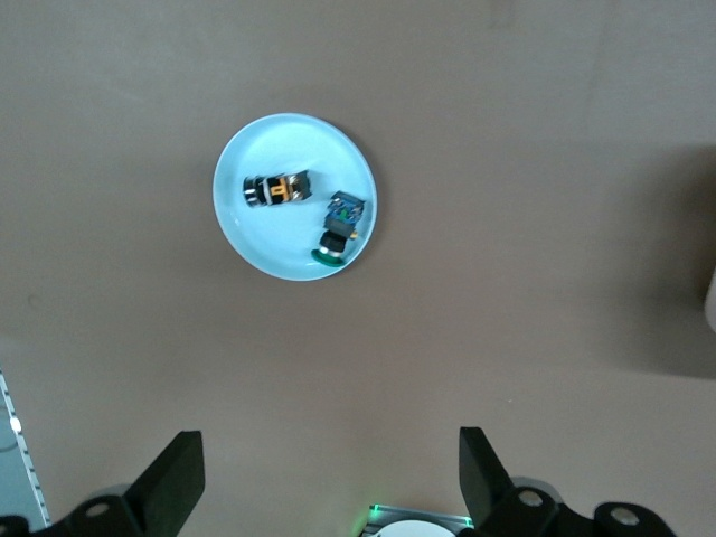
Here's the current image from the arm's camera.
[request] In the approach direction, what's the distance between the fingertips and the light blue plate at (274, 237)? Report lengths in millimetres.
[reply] 354 millimetres or so.
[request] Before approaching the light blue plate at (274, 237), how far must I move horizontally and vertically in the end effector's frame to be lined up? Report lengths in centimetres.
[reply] Go 9.2 centimetres to the left and 7.3 centimetres up.
